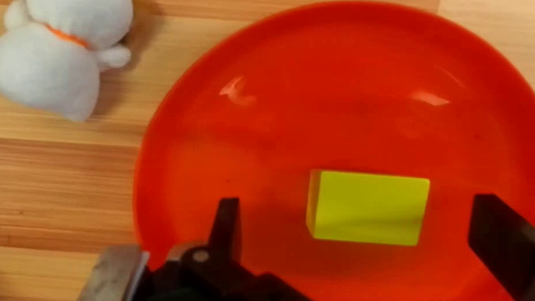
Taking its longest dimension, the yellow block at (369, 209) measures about 0.056 meters.
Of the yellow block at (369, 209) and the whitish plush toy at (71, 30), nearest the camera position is the whitish plush toy.
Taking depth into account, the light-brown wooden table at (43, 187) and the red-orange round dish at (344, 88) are 0.160 meters apart.
